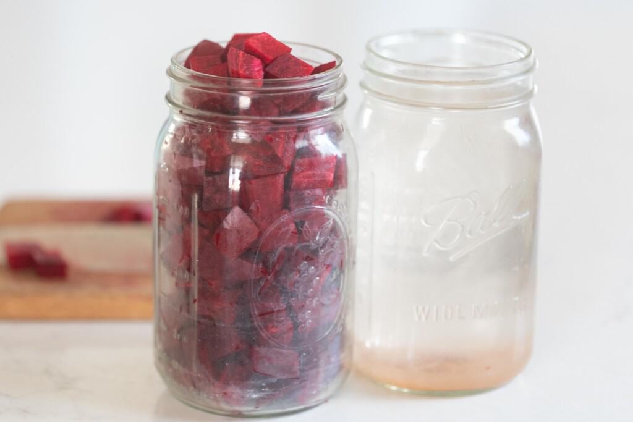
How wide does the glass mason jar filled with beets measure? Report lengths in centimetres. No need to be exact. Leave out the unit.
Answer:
9
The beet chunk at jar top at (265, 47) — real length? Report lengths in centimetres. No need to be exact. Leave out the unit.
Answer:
2
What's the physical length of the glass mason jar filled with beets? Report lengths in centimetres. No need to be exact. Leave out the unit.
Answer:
18
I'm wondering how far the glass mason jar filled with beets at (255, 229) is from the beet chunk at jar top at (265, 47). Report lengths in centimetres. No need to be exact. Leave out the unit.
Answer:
9
